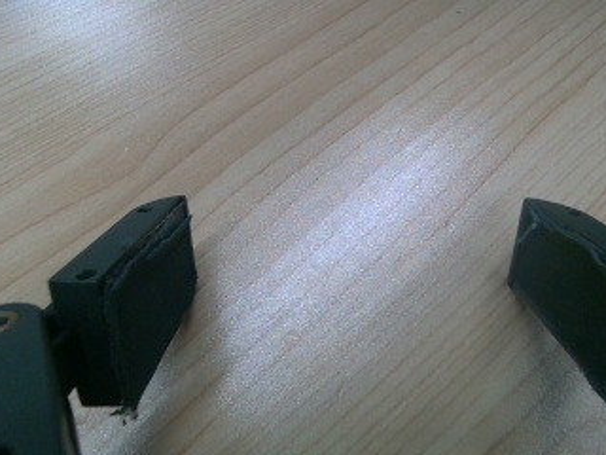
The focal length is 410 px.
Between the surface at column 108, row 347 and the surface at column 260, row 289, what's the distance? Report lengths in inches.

Roughly 1.7 in in a straight line.

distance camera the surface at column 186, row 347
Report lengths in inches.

3.9 in from the camera.

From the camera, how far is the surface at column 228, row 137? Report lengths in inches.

Somewhere near 4.8 in.

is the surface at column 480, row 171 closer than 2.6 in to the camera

No.

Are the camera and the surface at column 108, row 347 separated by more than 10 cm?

No.

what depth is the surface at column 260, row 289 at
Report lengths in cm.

10.4 cm.

